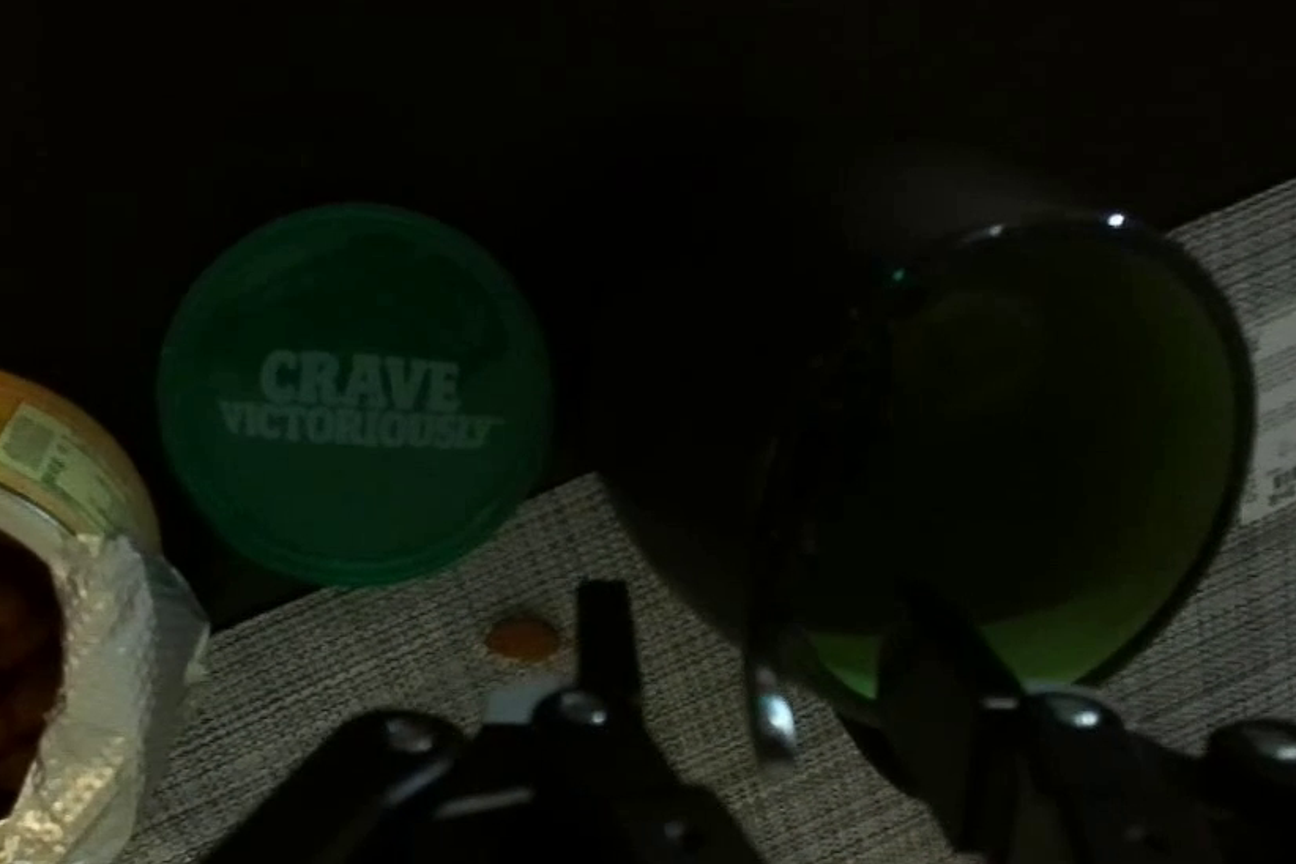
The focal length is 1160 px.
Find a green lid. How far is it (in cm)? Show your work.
Pixel: (355, 357)
Opposite edges: (196, 501), (515, 289)
Size in the image = √((515 - 196)² + (501 - 289)²) = 383 px
Physical size ≈ 8.4 cm
Depth = focal length × physical size / size in the image = 1160 × 8.4 / 383 = 25.4 cm
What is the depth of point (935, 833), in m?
0.349
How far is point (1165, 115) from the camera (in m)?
0.282
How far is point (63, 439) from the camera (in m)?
0.224
